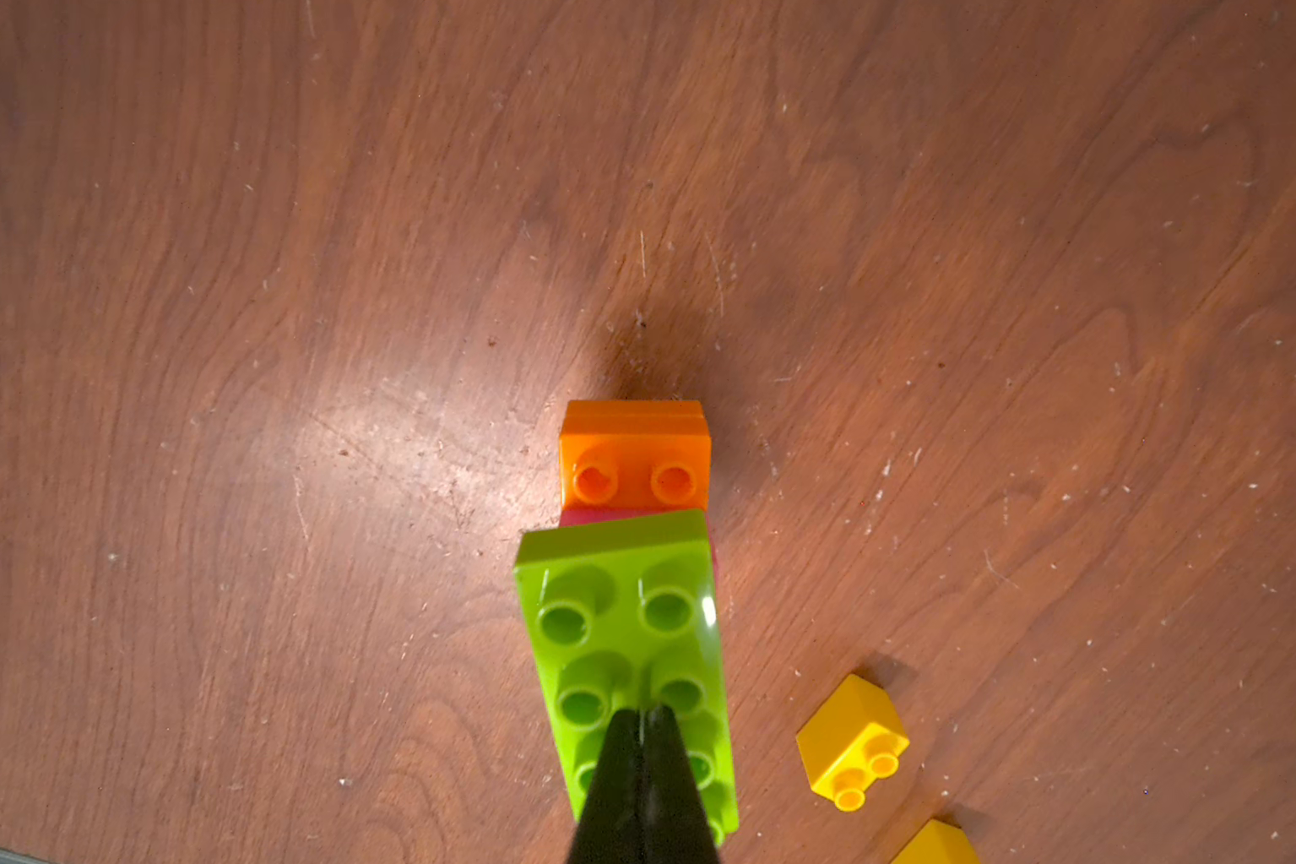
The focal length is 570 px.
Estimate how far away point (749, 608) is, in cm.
18.2
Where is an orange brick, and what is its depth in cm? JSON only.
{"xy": [633, 448], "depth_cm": 12.3}
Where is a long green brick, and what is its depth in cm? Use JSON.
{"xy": [616, 583], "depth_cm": 9.5}
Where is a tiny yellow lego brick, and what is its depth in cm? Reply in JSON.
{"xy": [853, 737], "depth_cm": 17.8}
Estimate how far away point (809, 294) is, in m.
0.148
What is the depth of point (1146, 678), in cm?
19.5
